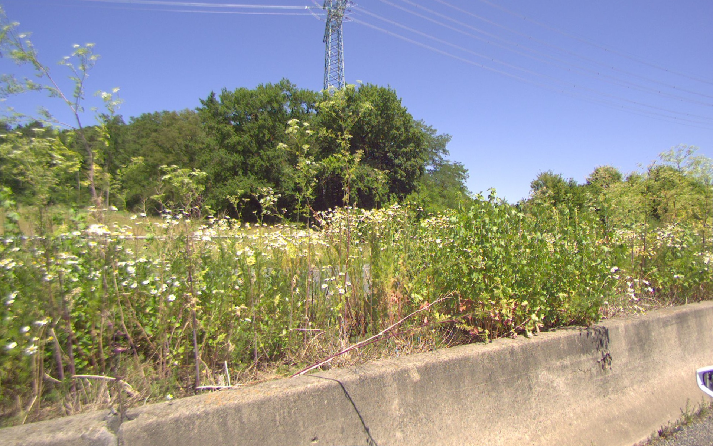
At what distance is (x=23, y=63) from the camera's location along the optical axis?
193 centimetres

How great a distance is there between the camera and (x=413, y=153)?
54089 mm

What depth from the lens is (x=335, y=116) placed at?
1.97 meters

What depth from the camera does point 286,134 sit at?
83.0 inches

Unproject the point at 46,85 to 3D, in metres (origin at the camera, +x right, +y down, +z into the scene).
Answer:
(-1.69, -0.72, 1.97)

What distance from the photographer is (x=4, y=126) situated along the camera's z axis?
6.73ft

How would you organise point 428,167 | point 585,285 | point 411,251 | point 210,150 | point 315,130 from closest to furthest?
point 315,130
point 585,285
point 411,251
point 210,150
point 428,167

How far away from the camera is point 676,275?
4.04m

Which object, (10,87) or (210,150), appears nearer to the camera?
(10,87)

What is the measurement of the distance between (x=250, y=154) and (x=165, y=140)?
19991 millimetres

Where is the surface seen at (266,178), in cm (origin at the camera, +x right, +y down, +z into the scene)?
(-1245, -604, 4907)

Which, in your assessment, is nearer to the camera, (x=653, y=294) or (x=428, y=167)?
(x=653, y=294)

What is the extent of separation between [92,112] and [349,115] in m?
1.40

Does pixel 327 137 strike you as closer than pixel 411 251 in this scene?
Yes

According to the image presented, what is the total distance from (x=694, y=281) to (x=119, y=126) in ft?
273

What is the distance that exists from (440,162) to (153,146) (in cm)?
4601

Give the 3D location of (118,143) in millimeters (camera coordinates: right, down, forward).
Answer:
(-46359, -15201, 70466)

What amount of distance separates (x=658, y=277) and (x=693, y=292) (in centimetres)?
62

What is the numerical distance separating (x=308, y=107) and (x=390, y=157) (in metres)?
48.8

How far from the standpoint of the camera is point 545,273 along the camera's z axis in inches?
109

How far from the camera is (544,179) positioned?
47.4 meters

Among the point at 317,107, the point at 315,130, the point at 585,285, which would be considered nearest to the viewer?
the point at 317,107

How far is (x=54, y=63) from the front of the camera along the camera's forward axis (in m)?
1.96
